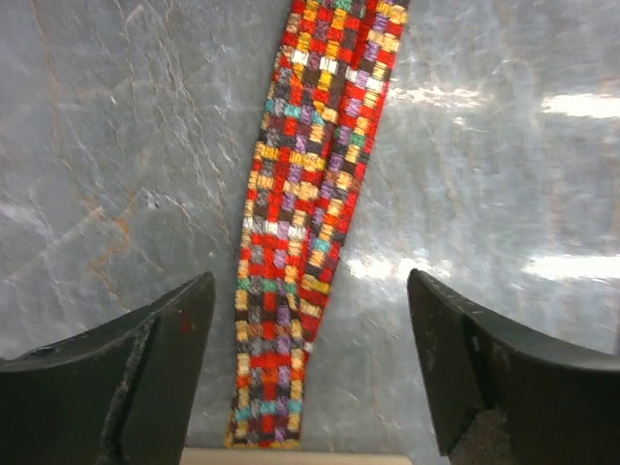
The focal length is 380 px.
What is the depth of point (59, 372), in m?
0.060
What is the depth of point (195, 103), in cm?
18.5
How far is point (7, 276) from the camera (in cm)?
18.5
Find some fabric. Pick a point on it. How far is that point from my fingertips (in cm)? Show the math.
Where the fingertips would meet: at (311, 281), depth ≈ 14.9 cm
Fabric: at (336, 55), depth ≈ 18.0 cm
Forward = object depth − fingertip depth = 18.0 − 14.9 = 3.1 cm
Right of the fingertips ≈ 1.2 cm
Down from the fingertips ≈ -10.3 cm
Total distance = √(forward² + right² + down²) = √(3.1² + 1.2² + (-10.3)²) = 10.8 cm
